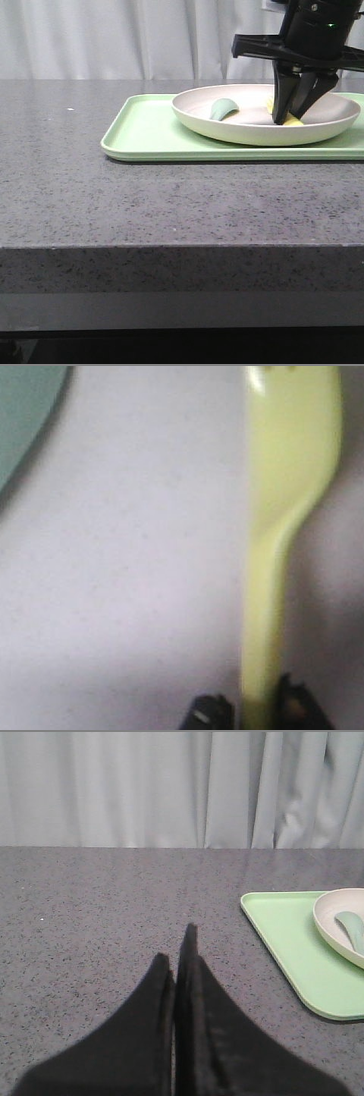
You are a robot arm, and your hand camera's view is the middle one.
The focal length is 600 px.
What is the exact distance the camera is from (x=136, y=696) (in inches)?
5.29

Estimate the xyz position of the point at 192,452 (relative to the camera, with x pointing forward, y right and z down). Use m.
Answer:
(0.129, 0.002, -0.020)

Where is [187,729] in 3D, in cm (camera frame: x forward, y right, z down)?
(9.6, 0.1, 2.9)

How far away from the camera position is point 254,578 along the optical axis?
4.72 inches

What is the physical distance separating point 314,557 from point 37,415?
0.064 meters

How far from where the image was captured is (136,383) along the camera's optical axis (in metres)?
0.130

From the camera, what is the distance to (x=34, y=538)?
13.7 centimetres

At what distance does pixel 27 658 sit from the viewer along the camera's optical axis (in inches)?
5.47

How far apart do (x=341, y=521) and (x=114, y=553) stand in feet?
0.162

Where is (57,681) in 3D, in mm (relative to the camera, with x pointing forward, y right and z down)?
(138, -28, 30)

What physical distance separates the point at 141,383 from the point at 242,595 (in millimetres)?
49

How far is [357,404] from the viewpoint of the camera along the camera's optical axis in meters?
0.123

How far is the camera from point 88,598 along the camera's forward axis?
135 millimetres

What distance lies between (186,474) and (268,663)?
44 millimetres

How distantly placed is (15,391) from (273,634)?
0.071m

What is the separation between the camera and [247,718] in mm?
112

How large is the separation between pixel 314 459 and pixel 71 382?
0.179 ft

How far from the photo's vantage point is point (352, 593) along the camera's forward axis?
0.408ft
